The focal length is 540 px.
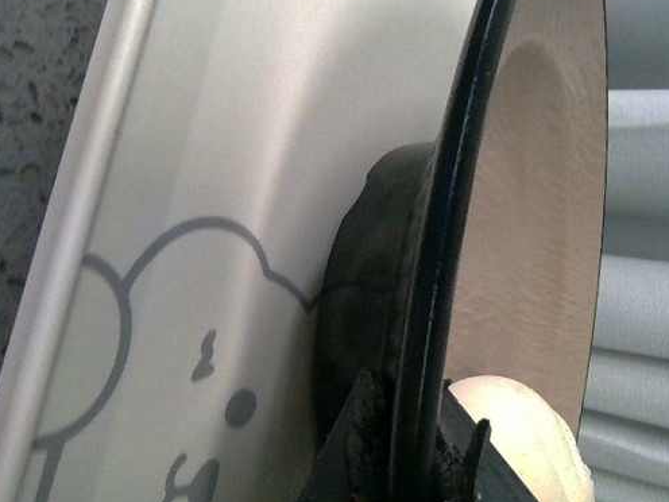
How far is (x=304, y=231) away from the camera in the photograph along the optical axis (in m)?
0.137

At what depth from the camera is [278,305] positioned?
0.430 feet

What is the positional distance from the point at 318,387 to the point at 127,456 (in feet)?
0.178

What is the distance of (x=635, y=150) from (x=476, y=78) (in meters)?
0.310

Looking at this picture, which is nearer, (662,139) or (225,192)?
(225,192)

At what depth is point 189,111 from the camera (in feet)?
0.326

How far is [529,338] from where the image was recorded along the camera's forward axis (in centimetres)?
20.9

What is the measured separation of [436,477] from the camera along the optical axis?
0.070m

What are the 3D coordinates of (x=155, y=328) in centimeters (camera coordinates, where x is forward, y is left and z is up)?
(9.8, 3.3, -1.4)

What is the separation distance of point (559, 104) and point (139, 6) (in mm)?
145

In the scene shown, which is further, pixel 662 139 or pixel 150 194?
pixel 662 139

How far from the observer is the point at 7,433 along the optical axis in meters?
0.073

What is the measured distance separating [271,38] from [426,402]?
87 millimetres

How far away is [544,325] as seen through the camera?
0.719 ft

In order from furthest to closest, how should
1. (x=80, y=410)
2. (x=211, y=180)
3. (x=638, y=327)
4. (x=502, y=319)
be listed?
(x=638, y=327)
(x=502, y=319)
(x=211, y=180)
(x=80, y=410)

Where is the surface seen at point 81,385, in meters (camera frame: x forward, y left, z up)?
(0.085, 0.040, -0.021)

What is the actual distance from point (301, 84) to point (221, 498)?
0.322 feet

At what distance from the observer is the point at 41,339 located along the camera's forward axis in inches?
2.97

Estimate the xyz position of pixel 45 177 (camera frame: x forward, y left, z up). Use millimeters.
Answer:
(81, 43, 11)

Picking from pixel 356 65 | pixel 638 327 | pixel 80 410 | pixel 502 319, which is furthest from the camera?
pixel 638 327

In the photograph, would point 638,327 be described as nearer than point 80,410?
No

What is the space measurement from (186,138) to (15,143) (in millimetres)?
30

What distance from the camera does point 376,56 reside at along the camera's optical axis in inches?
6.34
